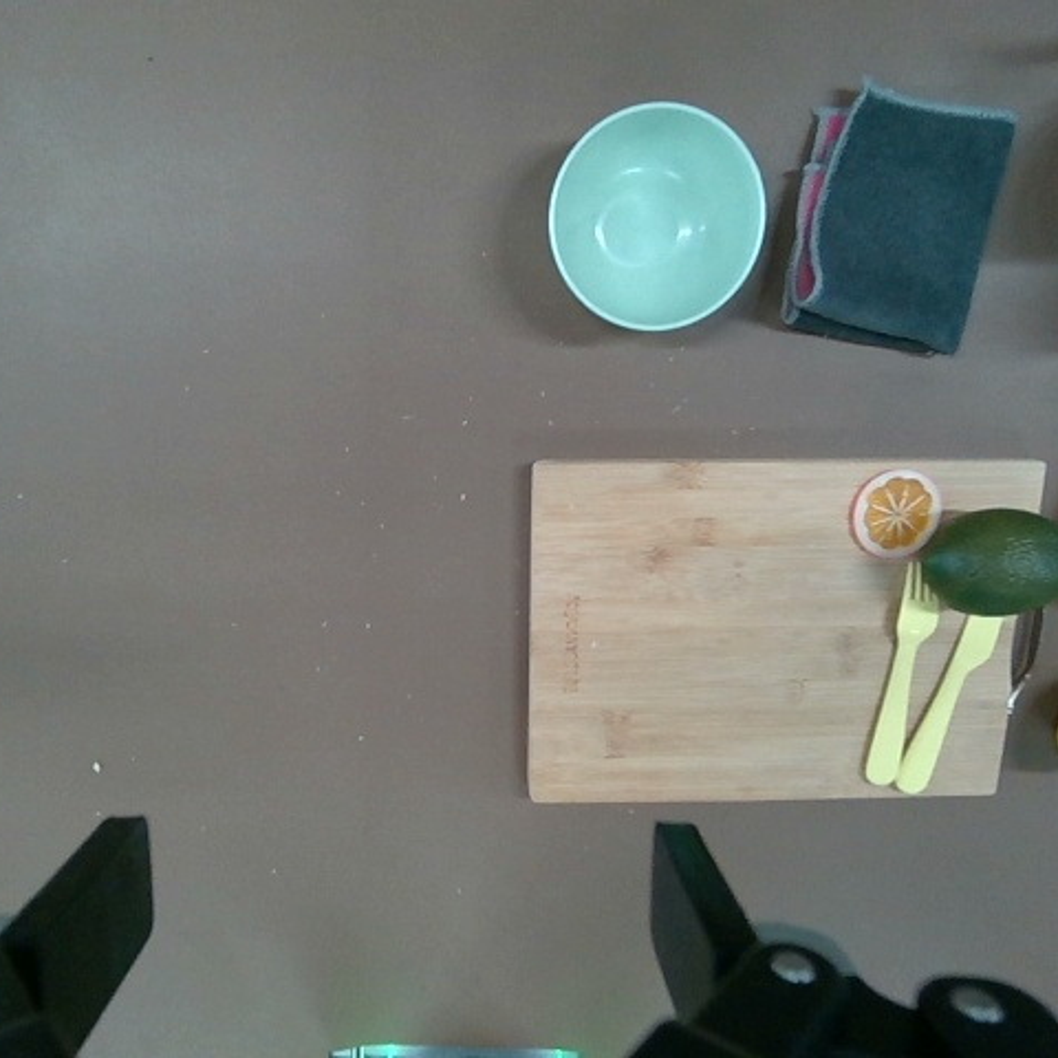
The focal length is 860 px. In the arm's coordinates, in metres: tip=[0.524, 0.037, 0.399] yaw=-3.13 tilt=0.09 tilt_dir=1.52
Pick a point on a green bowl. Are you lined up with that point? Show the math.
Green bowl: at (660, 192)
Where the gripper would land: (446, 500)
Gap right in the picture ≈ 0.130 m
Gap up in the picture ≈ 0.186 m
Picture right, in the arm's axes = (cos(yaw), sin(yaw)) = (cos(-3.13), sin(-3.13)) = (-1.000, -0.012)
Picture up, in the arm's axes = (-sin(yaw), cos(yaw)) = (0.012, -1.000)
Move = gap right × picture right + gap up × picture up = 0.130 × (-1.000, -0.012) + 0.186 × (0.012, -1.000) = (-0.128, -0.188) m
Target = tip + move = (0.524, 0.037) + (-0.128, -0.188) = (0.396, -0.151) m
Length of the move = √((-0.128)² + (-0.188)²) = 0.227 m
Lined up (within 0.02 m)? 0.227 ≥ 0.02, so no
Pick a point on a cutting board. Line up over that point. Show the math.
Cutting board: at (713, 616)
Where the gripper would land: (446, 500)
Gap right in the picture ≈ 0.175 m
Gap up in the picture ≈ -0.079 m
Picture right, in the arm's axes = (cos(yaw), sin(yaw)) = (cos(-3.13), sin(-3.13)) = (-1.000, -0.012)
Picture up, in the arm's axes = (-sin(yaw), cos(yaw)) = (0.012, -1.000)
Move = gap right × picture right + gap up × picture up = 0.175 × (-1.000, -0.012) + (-0.079) × (0.012, -1.000) = (-0.176, 0.077) m
Target = tip + move = (0.524, 0.037) + (-0.176, 0.077) = (0.348, 0.114) m
Length of the move = √((-0.176)² + 0.077²) = 0.192 m
Lined up to begin with (within 0.02 m)? 0.192 ≥ 0.02, so no
